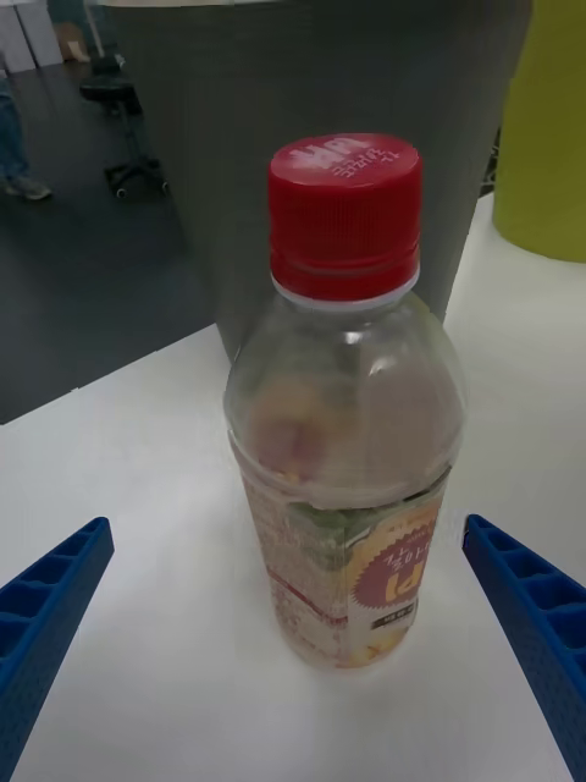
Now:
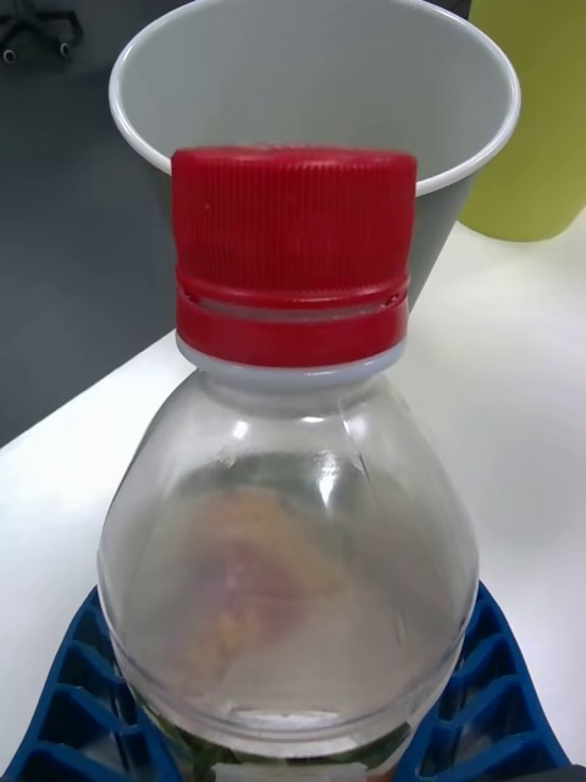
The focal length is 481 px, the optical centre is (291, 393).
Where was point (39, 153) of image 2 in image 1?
[130, 262]
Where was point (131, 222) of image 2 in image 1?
[200, 318]
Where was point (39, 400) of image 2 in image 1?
hidden
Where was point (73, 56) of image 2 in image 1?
[172, 191]
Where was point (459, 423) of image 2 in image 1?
[518, 440]
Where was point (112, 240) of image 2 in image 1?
[181, 332]
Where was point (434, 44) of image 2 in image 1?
out of view
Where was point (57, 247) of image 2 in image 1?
[130, 337]
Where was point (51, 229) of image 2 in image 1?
[128, 322]
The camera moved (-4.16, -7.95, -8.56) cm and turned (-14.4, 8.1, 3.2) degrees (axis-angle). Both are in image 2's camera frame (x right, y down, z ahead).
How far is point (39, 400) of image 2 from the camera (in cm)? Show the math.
In image 1: hidden, so can't triangulate
Depth by eye ~ 133.6 cm
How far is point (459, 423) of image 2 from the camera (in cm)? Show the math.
In image 1: (518, 440)
Lens distortion: small
With the camera's turn undone = (518, 440) rotated by (14.4, -8.1, -3.2) degrees = (440, 309)
Disparity in y = 309 - 423 = -114 px
Pixels from centre = 309 - 393 = -84 px
Depth = (focal length * move down - pixels from centre * move ahead) / disparity = (481 * (-7.95) - (-84) * (-8.56)) / (-114) = (-3823.95 - 719.04) / (-114) = -4542.99 / (-114) = 39.9 cm
